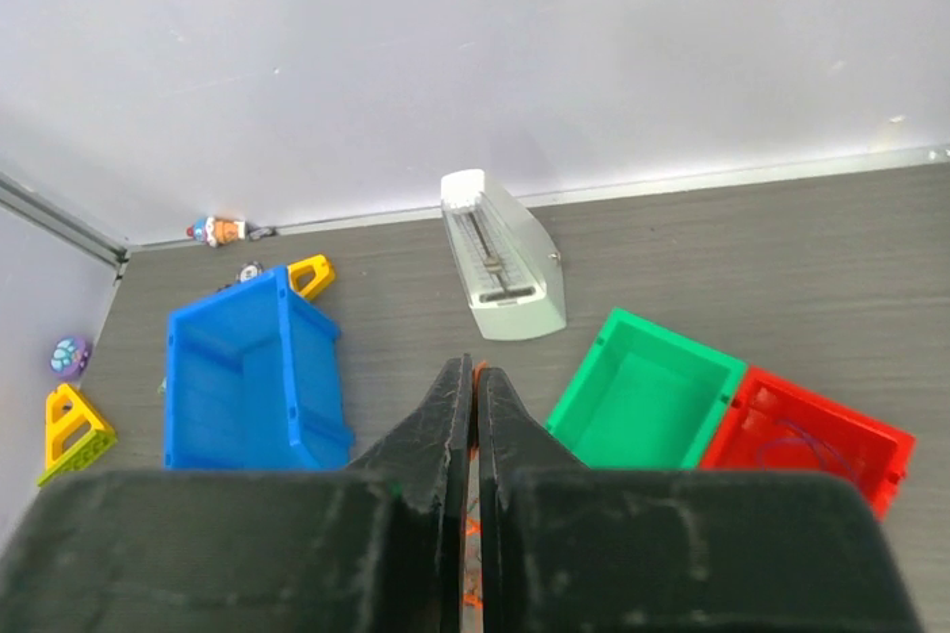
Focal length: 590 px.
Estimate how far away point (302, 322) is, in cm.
63.4
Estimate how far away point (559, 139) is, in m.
0.625
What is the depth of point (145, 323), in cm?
81.7
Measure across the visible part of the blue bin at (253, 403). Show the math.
Actual size: about 17.6 cm
Edges: (167, 367), (337, 367)
Size in the image = 337 - 167 = 170 px
